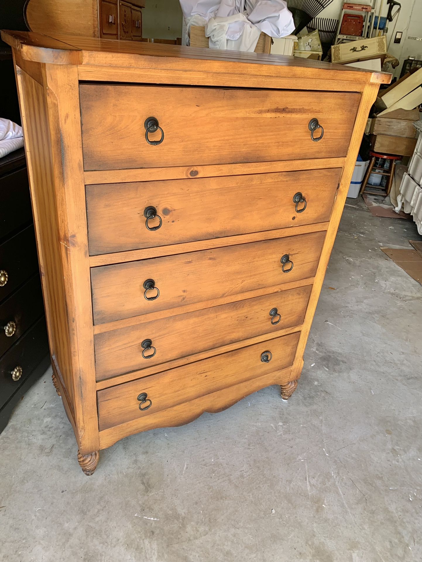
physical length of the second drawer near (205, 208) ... 0.74 metres
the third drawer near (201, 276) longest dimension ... 0.74 metres
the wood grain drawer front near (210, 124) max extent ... 0.75 metres
